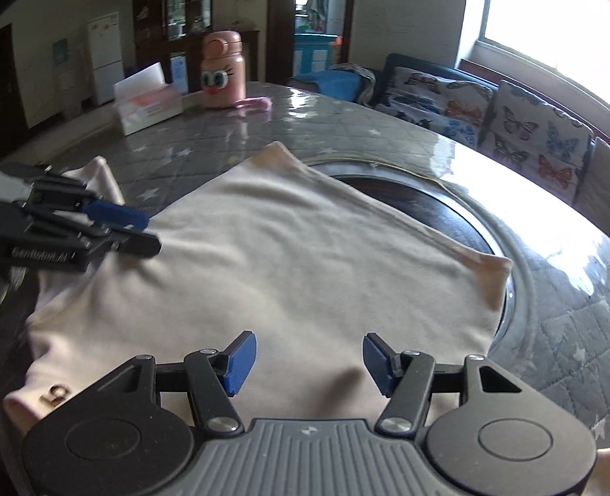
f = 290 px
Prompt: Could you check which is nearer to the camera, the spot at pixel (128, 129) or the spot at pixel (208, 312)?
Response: spot at pixel (208, 312)

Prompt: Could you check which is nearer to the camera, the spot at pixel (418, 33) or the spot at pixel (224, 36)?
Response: spot at pixel (224, 36)

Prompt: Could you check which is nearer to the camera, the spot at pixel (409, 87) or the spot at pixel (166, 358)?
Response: spot at pixel (166, 358)

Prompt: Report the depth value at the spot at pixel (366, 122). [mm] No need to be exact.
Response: 465

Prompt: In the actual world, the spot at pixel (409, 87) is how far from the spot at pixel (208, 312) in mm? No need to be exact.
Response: 1732

